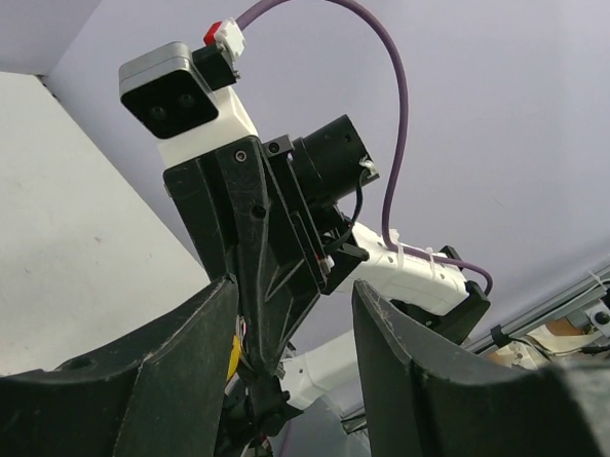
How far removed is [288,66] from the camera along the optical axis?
0.775 m

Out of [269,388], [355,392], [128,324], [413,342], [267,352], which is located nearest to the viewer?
[413,342]

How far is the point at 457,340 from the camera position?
0.506 m

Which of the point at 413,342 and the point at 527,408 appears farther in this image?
the point at 413,342

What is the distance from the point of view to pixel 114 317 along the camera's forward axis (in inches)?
24.11

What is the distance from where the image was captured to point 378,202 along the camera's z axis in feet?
2.624

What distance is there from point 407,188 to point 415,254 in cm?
37.7

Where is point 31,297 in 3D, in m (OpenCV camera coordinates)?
(-0.365, 0.092, 0.531)

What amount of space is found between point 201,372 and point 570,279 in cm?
83.2

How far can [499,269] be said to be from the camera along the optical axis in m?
0.781

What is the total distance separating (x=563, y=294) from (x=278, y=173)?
0.714m

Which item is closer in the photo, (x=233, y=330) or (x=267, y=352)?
(x=233, y=330)

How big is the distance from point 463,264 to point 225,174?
35.9cm

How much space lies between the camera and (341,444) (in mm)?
854

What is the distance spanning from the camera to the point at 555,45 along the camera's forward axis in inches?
26.71

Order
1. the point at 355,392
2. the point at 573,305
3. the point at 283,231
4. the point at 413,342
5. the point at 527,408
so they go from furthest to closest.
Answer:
the point at 355,392, the point at 573,305, the point at 283,231, the point at 413,342, the point at 527,408

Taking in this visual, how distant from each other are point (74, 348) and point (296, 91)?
572 mm

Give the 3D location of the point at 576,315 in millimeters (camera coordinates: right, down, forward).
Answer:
(499, 160, 727)

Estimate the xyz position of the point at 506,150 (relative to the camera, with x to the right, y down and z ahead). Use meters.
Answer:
(0.367, -0.141, 0.731)

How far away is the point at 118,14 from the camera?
2.684ft

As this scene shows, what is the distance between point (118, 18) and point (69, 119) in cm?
22.7

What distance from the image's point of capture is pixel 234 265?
20.6 cm

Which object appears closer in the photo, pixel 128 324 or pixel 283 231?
pixel 283 231
